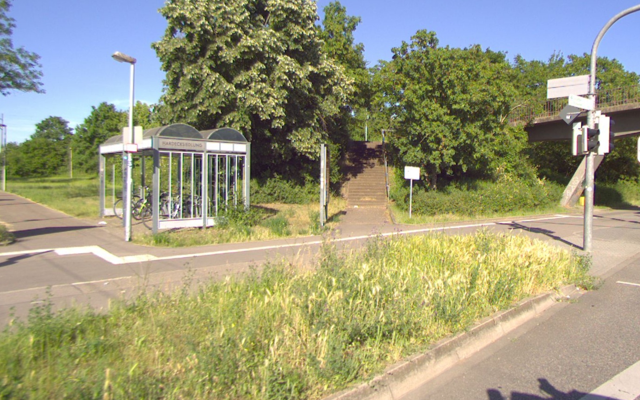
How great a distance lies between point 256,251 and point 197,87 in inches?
411

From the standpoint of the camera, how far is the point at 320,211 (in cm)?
1897

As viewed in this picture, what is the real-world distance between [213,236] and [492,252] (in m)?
8.09

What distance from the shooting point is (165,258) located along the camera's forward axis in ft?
30.9

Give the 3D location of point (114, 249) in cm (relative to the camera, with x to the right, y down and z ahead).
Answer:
(-456, 106, 1076)

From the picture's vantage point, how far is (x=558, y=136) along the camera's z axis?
26.8m

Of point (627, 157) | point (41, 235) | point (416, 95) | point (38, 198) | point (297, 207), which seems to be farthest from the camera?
point (627, 157)

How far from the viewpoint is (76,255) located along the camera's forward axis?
1002 centimetres

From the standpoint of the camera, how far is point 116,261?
9326 millimetres

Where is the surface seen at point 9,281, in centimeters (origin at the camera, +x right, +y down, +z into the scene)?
(-475, 120, 755)

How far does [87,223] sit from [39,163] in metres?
73.3

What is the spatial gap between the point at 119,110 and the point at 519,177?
190 ft

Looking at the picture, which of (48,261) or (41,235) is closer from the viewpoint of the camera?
(48,261)

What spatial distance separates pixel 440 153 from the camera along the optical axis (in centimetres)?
1925

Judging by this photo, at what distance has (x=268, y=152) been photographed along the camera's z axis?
68.2 feet

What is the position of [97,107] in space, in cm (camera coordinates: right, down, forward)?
(-3027, -1227, 6544)

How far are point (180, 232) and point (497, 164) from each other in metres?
17.8

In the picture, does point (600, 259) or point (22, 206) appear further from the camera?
point (22, 206)

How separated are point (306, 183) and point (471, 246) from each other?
15044 mm

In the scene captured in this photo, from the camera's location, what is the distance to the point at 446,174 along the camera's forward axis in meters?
23.3

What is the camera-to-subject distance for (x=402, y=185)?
880 inches

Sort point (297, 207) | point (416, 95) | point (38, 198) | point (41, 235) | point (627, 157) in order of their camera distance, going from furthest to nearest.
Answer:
point (627, 157) → point (38, 198) → point (297, 207) → point (416, 95) → point (41, 235)

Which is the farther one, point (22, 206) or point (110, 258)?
point (22, 206)
